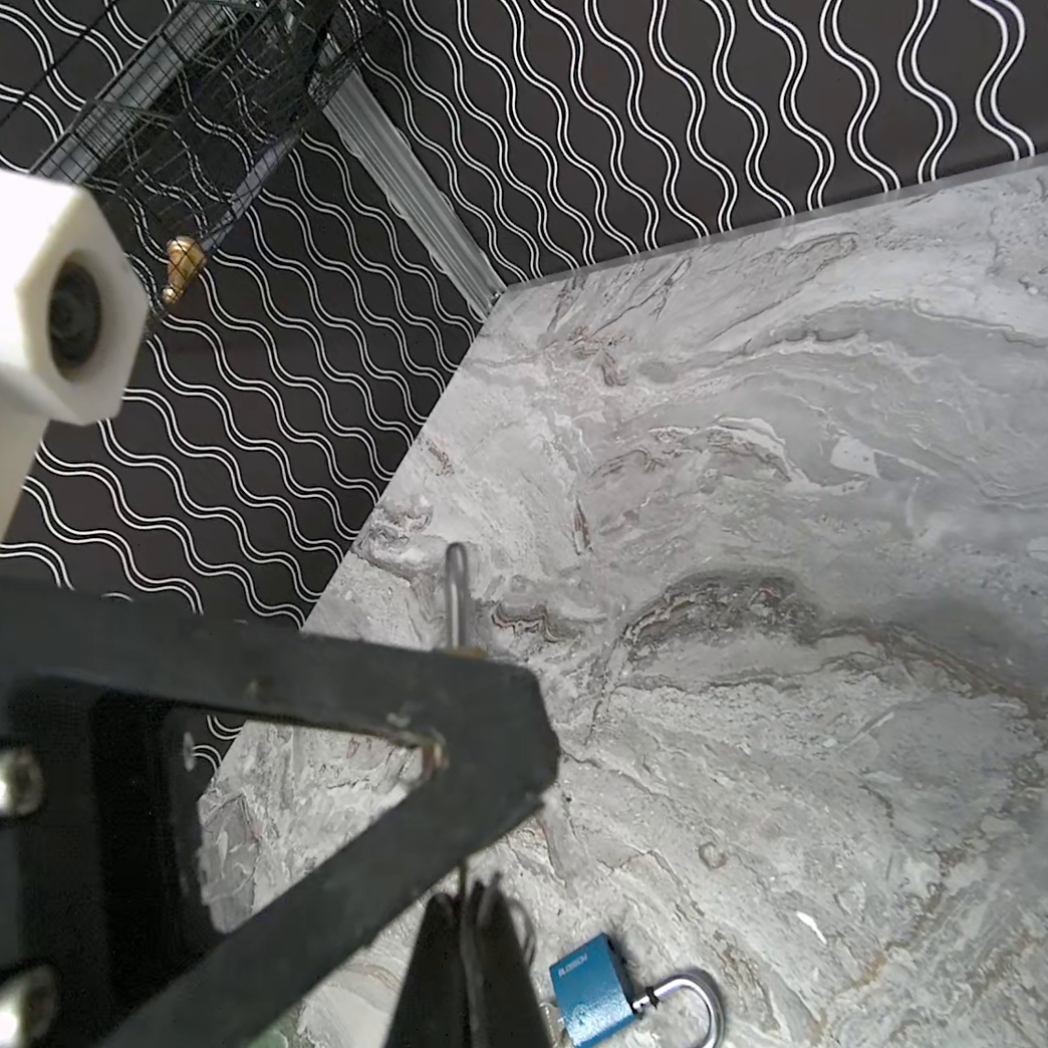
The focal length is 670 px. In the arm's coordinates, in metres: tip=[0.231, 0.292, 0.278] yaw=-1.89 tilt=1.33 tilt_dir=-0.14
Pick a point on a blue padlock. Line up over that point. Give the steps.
Blue padlock: at (587, 992)
Spot straight below the gripper: (458, 929)
Offset right in the image ≈ -0.112 m, ignoring height (the point only appears right of the landing spot because of the viewpoint)
Offset up in the image ≈ 0.061 m, ignoring height (the point only appears below the landing spot because of the viewpoint)
Image right, in the arm's axes = (cos(yaw), sin(yaw)) = (cos(-1.89), sin(-1.89)) = (-0.314, -0.949)
Image up, in the arm's axes = (-sin(yaw), cos(yaw)) = (0.949, -0.314)
Move = offset right * image right + offset up * image up = -0.112 * (-0.314, -0.949) + 0.061 * (0.949, -0.314) = (0.093, 0.087) m
Target = tip + move = (0.231, 0.292) + (0.093, 0.087) = (0.324, 0.379) m
Length of the move = sqrt(0.093^2 + 0.087^2) = 0.127 m
Lined up to begin with (within 0.02 m)? 0.127 >= 0.02, so no
